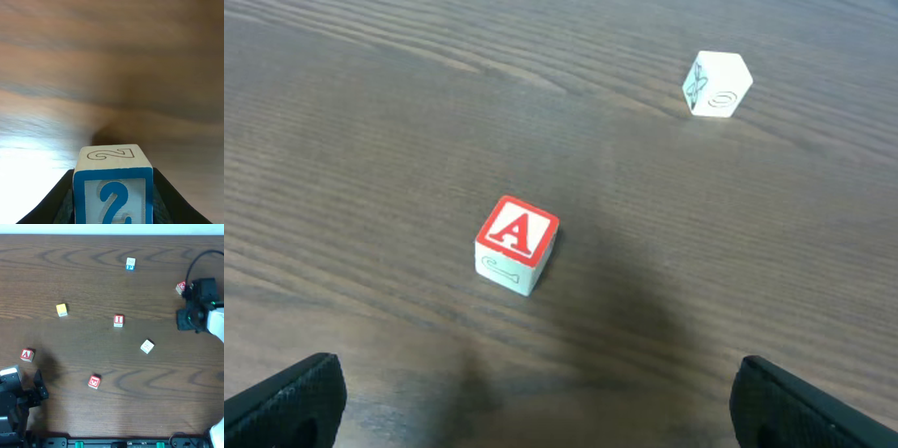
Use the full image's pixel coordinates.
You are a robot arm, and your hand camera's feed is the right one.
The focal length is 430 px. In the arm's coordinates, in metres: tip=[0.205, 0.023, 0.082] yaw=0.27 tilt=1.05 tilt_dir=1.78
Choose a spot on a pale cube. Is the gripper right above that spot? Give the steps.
Pale cube: pixel (716, 84)
Where the gripper would land: (506, 436)
Gap right in the picture ≈ 0.124 m
Gap up in the picture ≈ 0.203 m
Picture right, in the arm's axes = (cos(yaw), sin(yaw)) = (cos(0.27), sin(0.27)) = (0.964, 0.267)
Picture up, in the arm's axes = (-sin(yaw), cos(yaw)) = (-0.267, 0.964)
Move = gap right * picture right + gap up * picture up = 0.124 * (0.964, 0.267) + 0.203 * (-0.267, 0.964) = (0.065, 0.229) m
Goal = tip + move = (0.205, 0.023) + (0.065, 0.229) = (0.270, 0.252) m
Distance to move = sqrt(0.065^2 + 0.229^2) = 0.238 m
Lined up (within 0.02 m)? 0.238 >= 0.02, so no
